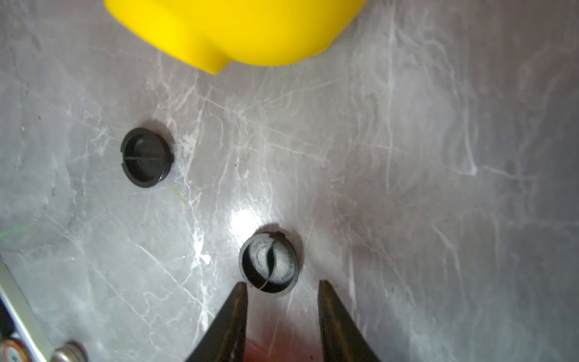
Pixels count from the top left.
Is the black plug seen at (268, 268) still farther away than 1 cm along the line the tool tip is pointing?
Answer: Yes.
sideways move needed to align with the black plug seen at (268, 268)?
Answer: Left by 1.0 cm.
